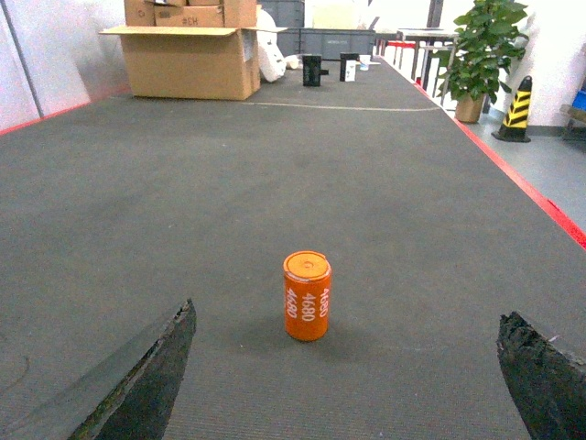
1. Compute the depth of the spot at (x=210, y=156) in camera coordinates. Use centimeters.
The depth is 85.5 centimeters.
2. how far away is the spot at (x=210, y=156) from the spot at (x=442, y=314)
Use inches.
roughly 25.2 inches
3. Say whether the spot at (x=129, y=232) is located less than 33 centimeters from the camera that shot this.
No
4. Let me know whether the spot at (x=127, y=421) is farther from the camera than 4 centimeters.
Yes
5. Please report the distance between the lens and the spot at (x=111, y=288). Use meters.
It's 0.435 meters away.
